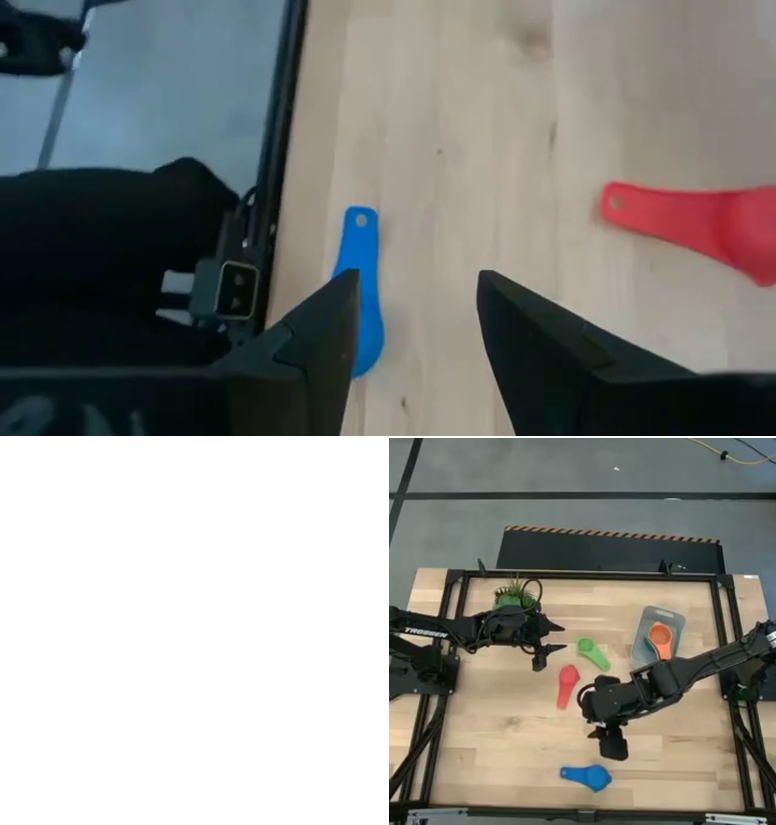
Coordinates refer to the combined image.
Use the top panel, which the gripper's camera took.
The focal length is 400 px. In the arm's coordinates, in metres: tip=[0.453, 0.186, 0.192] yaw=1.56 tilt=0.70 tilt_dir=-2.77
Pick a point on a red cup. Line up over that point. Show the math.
Red cup: pixel (703, 224)
Spot straight below the gripper: (484, 314)
Offset right in the picture ≈ 0.146 m
Offset up in the picture ≈ 0.056 m
Picture right, in the arm's axes = (cos(yaw), sin(yaw)) = (cos(1.56), sin(1.56)) = (0.011, 1.000)
Picture up, in the arm's axes = (-sin(yaw), cos(yaw)) = (-1.000, 0.011)
Move = offset right × picture right + offset up × picture up = 0.146 × (0.011, 1.000) + 0.056 × (-1.000, 0.011) = (-0.054, 0.147) m
Target = tip + move = (0.453, 0.186) + (-0.054, 0.147) = (0.399, 0.333) m
Distance to move = √((-0.054)² + 0.147²) = 0.157 m
Already lined up (within 0.02 m)? 0.157 ≥ 0.02, so no
